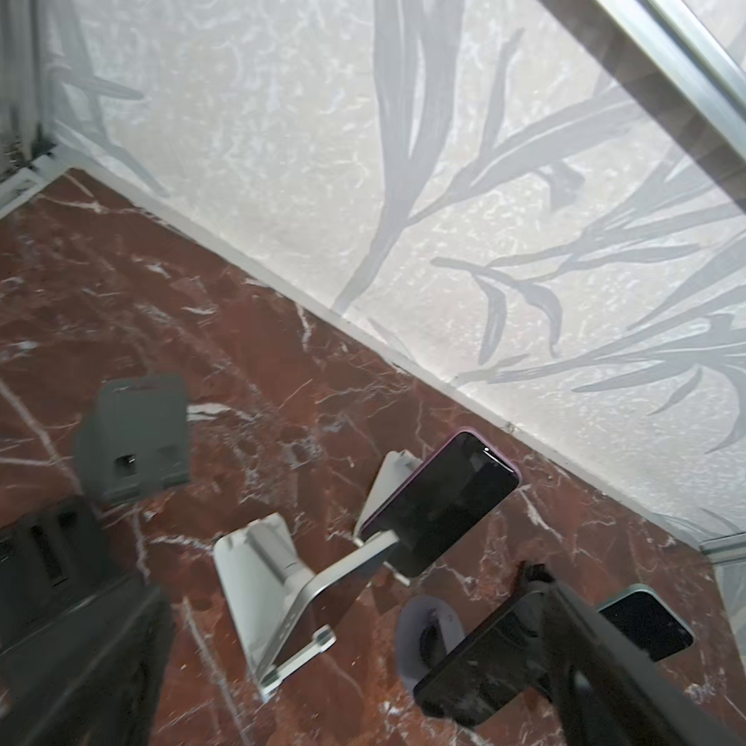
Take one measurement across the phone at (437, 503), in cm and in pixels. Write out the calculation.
True size ≈ 7.2 cm
Opposite edges: (411, 474), (465, 533)
Apparent size = √((465 − 411)² + (533 − 474)²) = 80 px
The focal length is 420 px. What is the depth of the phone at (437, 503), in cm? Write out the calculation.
Distance = focal length × true size / apparent size = 420 × 7.2 / 80 = 37.8 cm
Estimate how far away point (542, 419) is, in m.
0.648
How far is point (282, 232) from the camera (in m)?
0.509
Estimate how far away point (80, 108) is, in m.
0.451
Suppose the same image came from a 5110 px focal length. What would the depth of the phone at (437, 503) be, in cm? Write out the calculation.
Distance = focal length × true size / apparent size = 5110 × 7.2 / 80 = 459.9 cm
